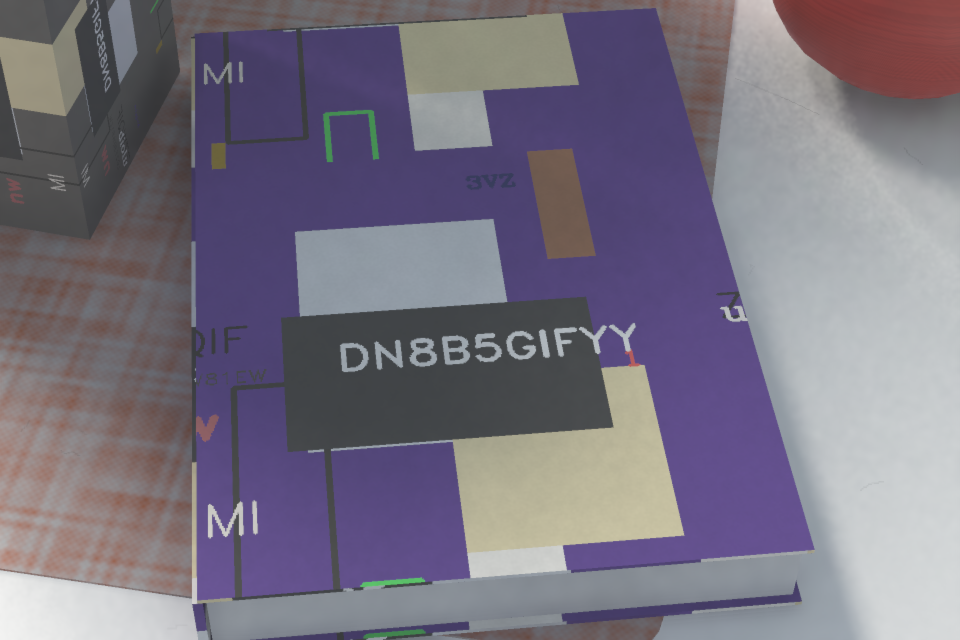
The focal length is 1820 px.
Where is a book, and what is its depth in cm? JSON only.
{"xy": [468, 338], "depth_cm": 39.6}
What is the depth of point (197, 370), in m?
0.389
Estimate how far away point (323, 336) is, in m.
0.396
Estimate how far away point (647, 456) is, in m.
0.374
